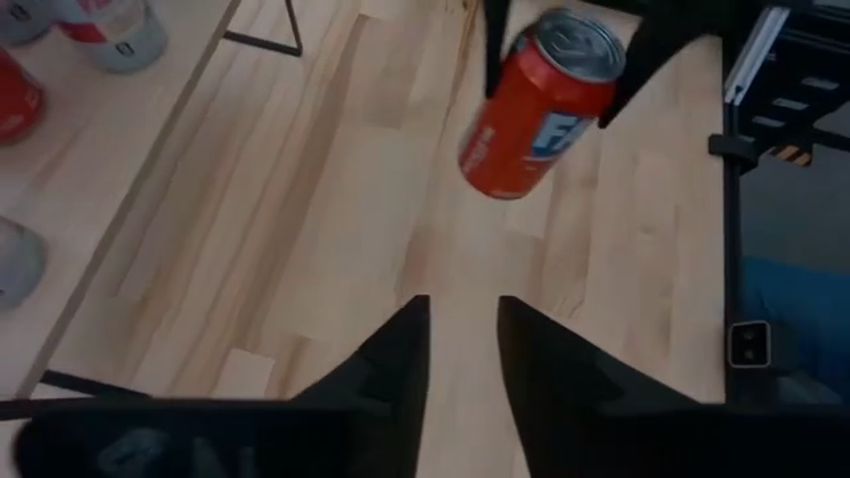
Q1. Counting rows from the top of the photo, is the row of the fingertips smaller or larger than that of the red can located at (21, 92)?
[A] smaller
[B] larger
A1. B

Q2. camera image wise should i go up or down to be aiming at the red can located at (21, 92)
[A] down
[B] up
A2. B

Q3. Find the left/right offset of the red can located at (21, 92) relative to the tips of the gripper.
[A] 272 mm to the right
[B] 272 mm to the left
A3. B

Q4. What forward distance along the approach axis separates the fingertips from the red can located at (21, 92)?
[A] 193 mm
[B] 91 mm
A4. A

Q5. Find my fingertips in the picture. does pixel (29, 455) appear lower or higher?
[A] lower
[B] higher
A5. A

